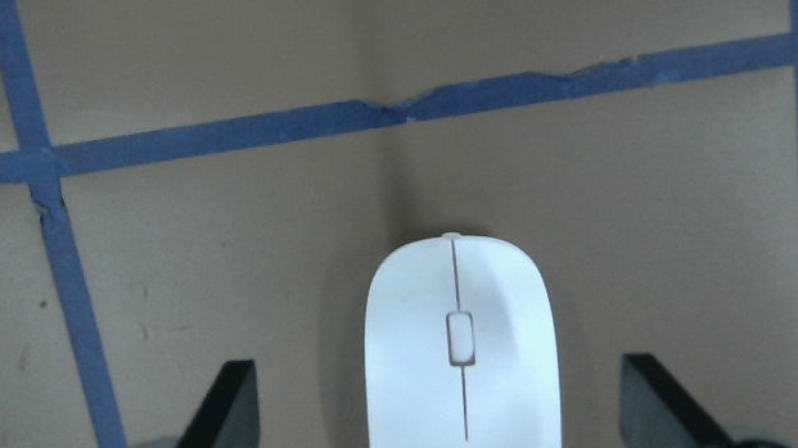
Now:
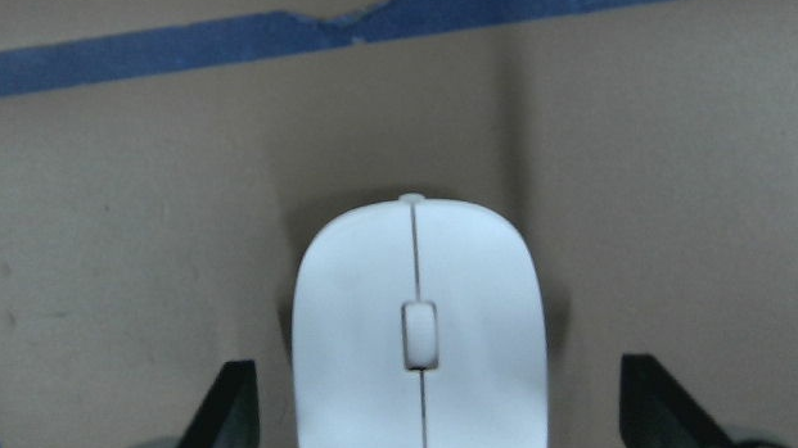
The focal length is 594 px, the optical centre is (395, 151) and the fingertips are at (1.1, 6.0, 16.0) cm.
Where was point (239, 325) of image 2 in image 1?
[320, 335]
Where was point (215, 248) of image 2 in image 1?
[303, 275]
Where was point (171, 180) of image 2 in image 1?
[272, 223]
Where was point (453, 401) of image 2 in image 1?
[486, 391]
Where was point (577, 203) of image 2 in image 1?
[577, 238]
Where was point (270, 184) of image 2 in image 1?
[345, 225]
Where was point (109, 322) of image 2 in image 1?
[219, 335]
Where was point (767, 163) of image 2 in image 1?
[723, 208]
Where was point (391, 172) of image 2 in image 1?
[435, 216]
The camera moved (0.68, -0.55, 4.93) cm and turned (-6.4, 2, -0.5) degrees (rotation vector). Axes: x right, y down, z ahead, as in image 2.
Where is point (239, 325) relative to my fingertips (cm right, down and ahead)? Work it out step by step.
Same point in image 1: (320, 335)
Lens distortion: small
Corrected for the turn = (320, 335) rotated by (6.4, -2, 0.5) degrees = (300, 264)
Disparity in x = 300 - 239 = 61 px
Pixels from centre = 300 - 395 = -95 px
Depth = (focal length × move right - pixels from centre × move ahead) / disparity = (594 × 0.68 - (-95) × 4.93) / 61 = (403.92 - (-468.35)) / 61 = 872.27 / 61 = 14.3 cm
Right of the camera = (x - centre x) × depth / focal length = (239 - 395) × 14.3 / 594 = -3.8 cm
Down from the camera = (y - centre y) × depth / focal length = (325 - 151) × 14.3 / 594 = 4.2 cm
From the fingertips = (right, down, depth) - fingertips = (-3.8, 4.2, 14.3) - (1.1, 6.0, 16.0) = (-4.9, -1.8, -1.7) cm
Would the fingertips close on that exact spot? no
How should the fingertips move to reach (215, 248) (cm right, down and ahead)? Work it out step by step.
Same point in image 1: (303, 275)
Lens distortion: small
Corrected for the turn = (303, 275) rotated by (6.4, -2, 0.5) degrees = (283, 207)
Disparity in x = 283 - 215 = 68 px
Pixels from centre = 283 - 395 = -112 px
Depth = (focal length × move right - pixels from centre × move ahead) / disparity = (594 × 0.68 - (-112) × 4.93) / 68 = (403.92 - (-552.16)) / 68 = 956.08 / 68 = 14.1 cm
Right of the camera = (x - centre x) × depth / focal length = (215 - 395) × 14.1 / 594 = -4.3 cm
Down from the camera = (y - centre y) × depth / focal length = (248 - 151) × 14.1 / 594 = 2.3 cm
From the fingertips = (right, down, depth) - fingertips = (-4.3, 2.3, 14.1) - (1.1, 6.0, 16.0) = (-5.4, -3.7, -1.9) cm
Would the fingertips close on that exact spot? no
